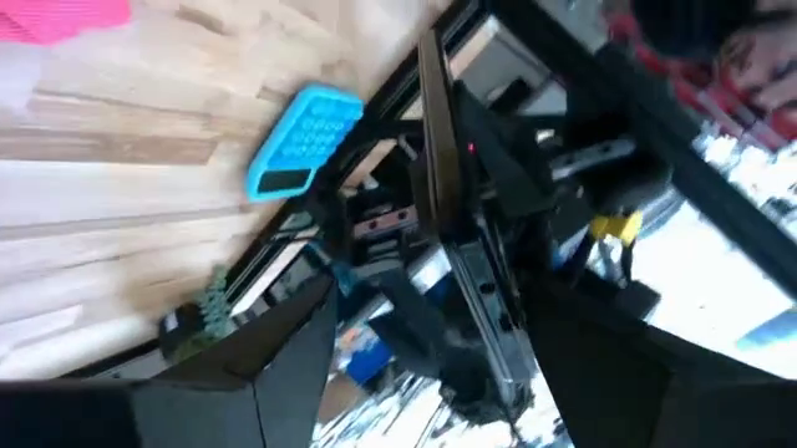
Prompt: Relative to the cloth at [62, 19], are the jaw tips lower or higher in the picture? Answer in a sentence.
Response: In the picture, the jaw tips appear lower than the cloth at [62, 19].

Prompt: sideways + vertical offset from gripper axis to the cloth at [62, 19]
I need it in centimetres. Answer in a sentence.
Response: The alignment correction needed for the cloth at [62, 19] in the tool frame is 19.1 centimetres left and 8.4 centimetres up.

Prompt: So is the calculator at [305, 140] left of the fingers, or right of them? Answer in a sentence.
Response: Horizontally, the calculator at [305, 140] is offset from the gripper to the left.

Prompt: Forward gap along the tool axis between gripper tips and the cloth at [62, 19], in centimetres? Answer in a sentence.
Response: The axial distance from the jaws to the cloth at [62, 19] is 14.5 centimetres.

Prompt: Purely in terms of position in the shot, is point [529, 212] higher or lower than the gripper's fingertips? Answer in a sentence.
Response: Point [529, 212] is higher in the shot.

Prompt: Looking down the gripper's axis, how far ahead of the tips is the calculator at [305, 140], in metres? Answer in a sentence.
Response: Moving straight along its axis, the tool tip reaches the level of the calculator at [305, 140] after 0.382 metres.

